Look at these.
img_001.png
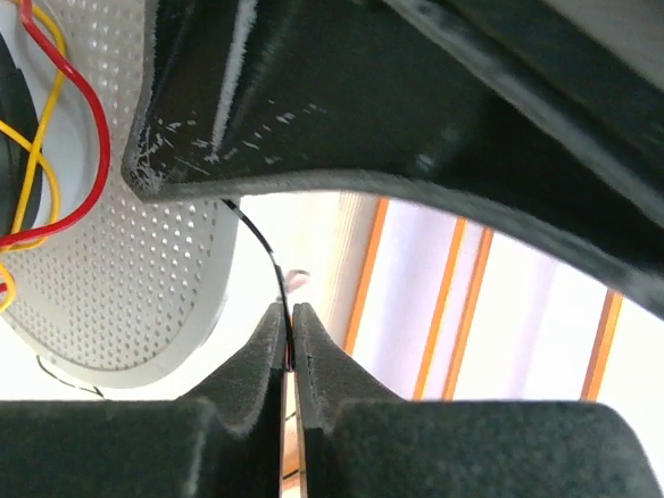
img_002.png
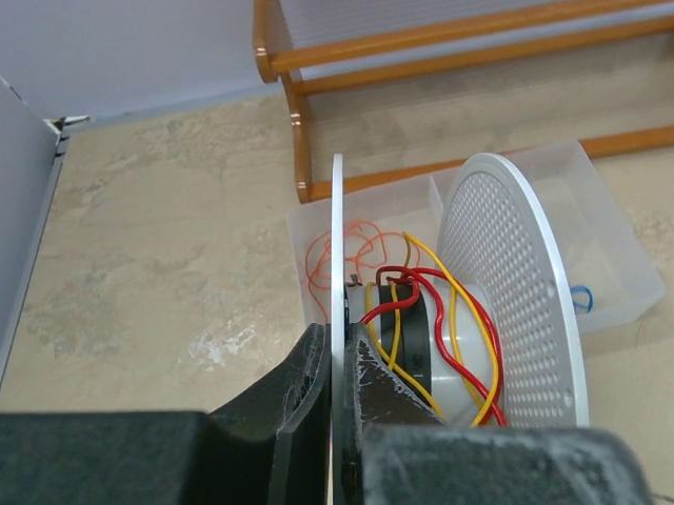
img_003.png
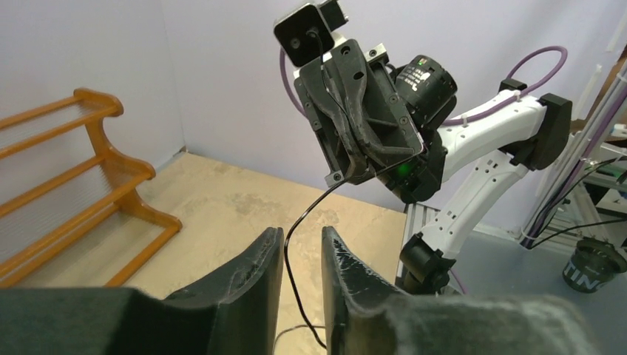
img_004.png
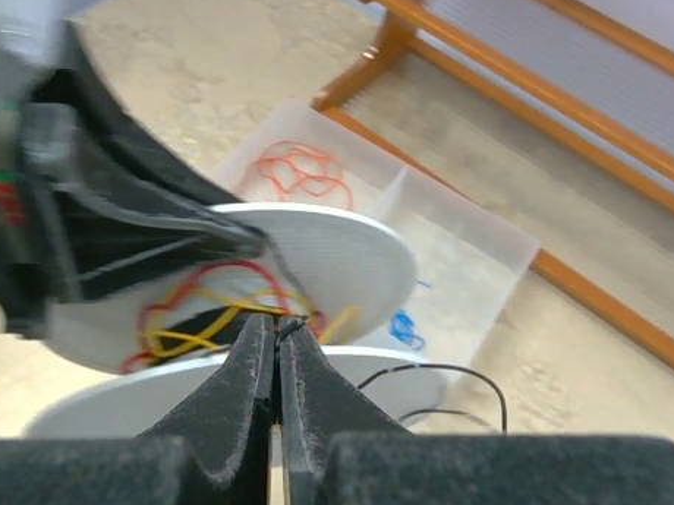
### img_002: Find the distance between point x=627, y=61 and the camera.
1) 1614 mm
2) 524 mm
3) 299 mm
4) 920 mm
2

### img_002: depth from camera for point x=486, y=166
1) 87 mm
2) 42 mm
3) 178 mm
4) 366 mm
3

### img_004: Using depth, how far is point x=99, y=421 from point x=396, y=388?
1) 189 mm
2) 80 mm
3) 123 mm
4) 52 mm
3

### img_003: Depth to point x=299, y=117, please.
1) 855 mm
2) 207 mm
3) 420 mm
1

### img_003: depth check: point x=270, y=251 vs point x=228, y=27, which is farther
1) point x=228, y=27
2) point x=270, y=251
1

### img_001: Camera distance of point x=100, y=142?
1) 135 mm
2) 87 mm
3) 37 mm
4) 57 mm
1

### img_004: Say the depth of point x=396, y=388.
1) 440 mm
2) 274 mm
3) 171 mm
2

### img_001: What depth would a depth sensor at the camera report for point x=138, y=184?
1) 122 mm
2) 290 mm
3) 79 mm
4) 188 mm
1

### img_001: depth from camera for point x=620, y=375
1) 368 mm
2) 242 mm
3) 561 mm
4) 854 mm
3

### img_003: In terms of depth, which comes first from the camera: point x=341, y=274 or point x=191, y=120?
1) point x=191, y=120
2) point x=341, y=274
2

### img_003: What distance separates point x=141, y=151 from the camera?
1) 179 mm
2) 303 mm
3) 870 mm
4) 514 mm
3

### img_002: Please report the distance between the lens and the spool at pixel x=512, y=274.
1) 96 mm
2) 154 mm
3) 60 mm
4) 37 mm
2

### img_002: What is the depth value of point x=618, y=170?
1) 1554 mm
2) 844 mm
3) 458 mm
3

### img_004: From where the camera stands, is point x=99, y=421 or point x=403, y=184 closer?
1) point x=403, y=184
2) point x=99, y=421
2

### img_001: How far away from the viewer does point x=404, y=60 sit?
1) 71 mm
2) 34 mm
1

